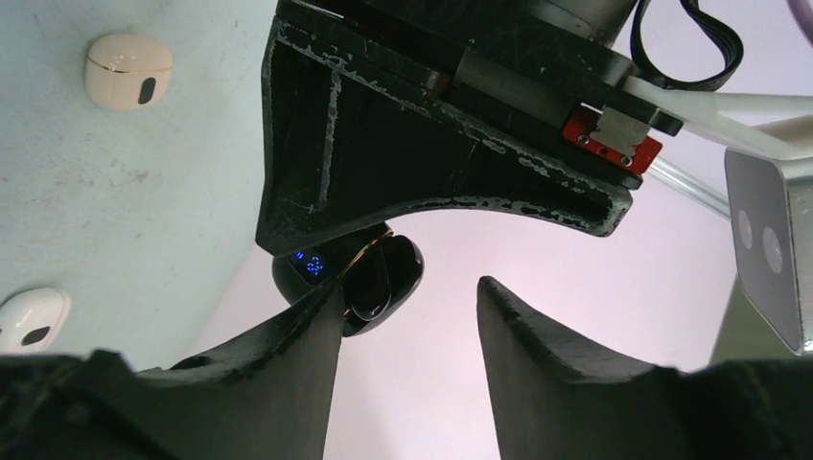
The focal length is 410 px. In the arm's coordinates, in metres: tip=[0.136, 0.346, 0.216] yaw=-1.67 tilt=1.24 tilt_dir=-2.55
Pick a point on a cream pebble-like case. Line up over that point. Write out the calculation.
Cream pebble-like case: at (127, 69)
Going straight down, the gripper lands at: (376, 264)
Error right in the image ~ 0.012 m (measured parallel to the ground, though from here the point appears left of the landing spot)
Error up in the image ~ -0.096 m (measured parallel to the ground, though from here the point appears above the landing spot)
Image right, in the arm's axes = (cos(yaw), sin(yaw)) = (cos(-1.67), sin(-1.67)) = (-0.099, -0.995)
Image up, in the arm's axes = (-sin(yaw), cos(yaw)) = (0.995, -0.099)
Move = error right * image right + error up * image up = 0.012 * (-0.099, -0.995) + (-0.096) * (0.995, -0.099) = (-0.097, -0.002) m
New position = tip + move = (0.136, 0.346) + (-0.097, -0.002) = (0.039, 0.344) m
Length of the move = sqrt((-0.097)**2 + (-0.002)**2) = 0.097 m
Already lined up (within 0.02 m)? 0.097 >= 0.02, so no
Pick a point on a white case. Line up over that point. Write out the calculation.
White case: at (29, 319)
Going straight down, the gripper lands at: (376, 264)
Error right in the image ~ -0.166 m
Error up in the image ~ -0.109 m
Image right, in the arm's axes = (cos(yaw), sin(yaw)) = (cos(-1.67), sin(-1.67)) = (-0.099, -0.995)
Image up, in the arm's axes = (-sin(yaw), cos(yaw)) = (0.995, -0.099)
Move = error right * image right + error up * image up = -0.166 * (-0.099, -0.995) + (-0.109) * (0.995, -0.099) = (-0.092, 0.176) m
New position = tip + move = (0.136, 0.346) + (-0.092, 0.176) = (0.044, 0.522) m
Length of the move = sqrt((-0.092)**2 + 0.176**2) = 0.199 m
Already lined up (within 0.02 m)? 0.199 >= 0.02, so no
